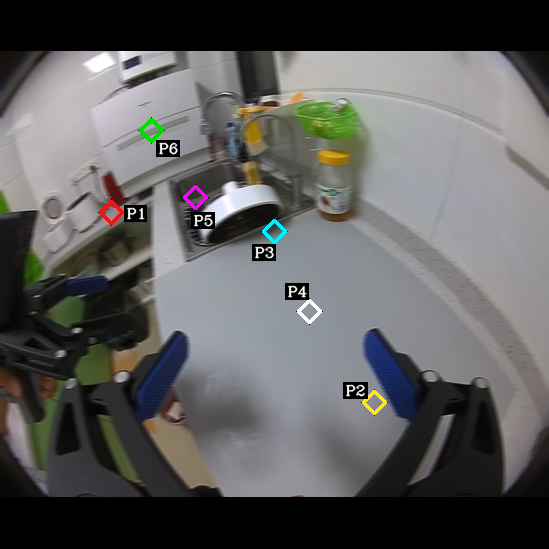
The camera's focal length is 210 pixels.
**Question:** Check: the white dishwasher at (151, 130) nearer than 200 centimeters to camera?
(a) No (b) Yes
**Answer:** b

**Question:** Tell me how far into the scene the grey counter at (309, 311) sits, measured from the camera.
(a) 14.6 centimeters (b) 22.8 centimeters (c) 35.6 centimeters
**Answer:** c

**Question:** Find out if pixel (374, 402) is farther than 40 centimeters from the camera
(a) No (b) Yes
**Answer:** a

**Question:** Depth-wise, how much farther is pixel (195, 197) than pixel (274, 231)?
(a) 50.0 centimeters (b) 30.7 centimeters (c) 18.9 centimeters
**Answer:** a

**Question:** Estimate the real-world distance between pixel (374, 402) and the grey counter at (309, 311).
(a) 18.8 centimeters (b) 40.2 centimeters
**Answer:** a

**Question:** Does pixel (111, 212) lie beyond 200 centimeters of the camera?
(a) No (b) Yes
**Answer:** a

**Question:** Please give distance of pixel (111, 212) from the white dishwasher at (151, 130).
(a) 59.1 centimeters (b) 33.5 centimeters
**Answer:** a

